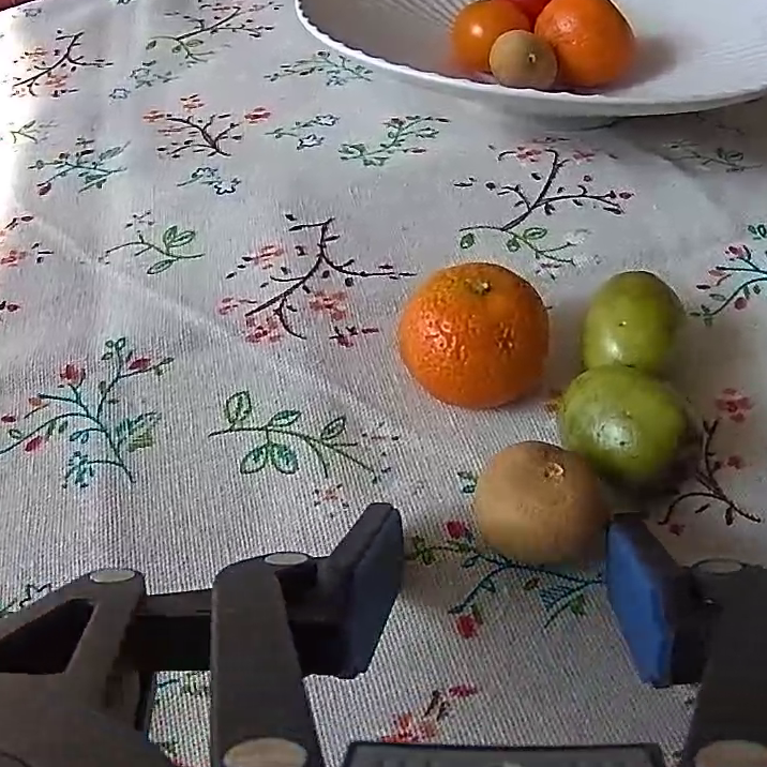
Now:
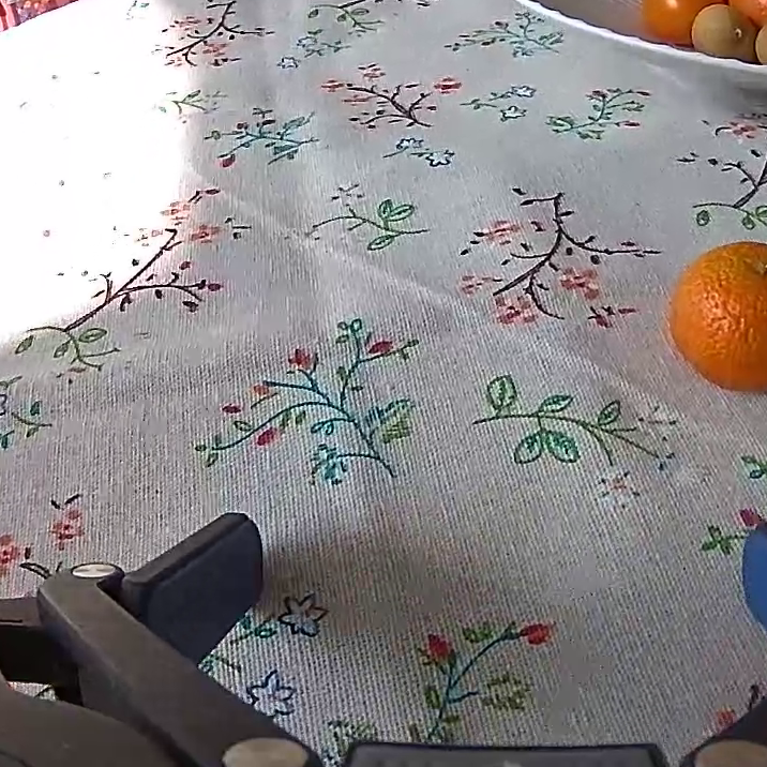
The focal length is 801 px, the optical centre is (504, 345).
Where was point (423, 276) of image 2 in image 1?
[189, 298]
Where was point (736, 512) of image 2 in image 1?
[443, 524]
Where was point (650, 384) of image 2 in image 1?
[379, 400]
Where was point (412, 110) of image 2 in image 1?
[218, 140]
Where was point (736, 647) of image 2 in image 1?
[422, 652]
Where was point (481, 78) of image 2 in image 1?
[290, 107]
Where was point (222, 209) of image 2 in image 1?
[32, 235]
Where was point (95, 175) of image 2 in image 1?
out of view
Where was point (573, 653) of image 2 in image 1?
hidden
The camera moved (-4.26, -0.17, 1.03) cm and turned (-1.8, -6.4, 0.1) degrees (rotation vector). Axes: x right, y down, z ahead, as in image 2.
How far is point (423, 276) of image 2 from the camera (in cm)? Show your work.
In image 1: (189, 298)
Lens distortion: too large to triangulate
Estimated depth ~ 20.9 cm
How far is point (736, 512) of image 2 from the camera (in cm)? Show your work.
In image 1: (443, 524)
Lens distortion: too large to triangulate
Estimated depth ~ 15.9 cm
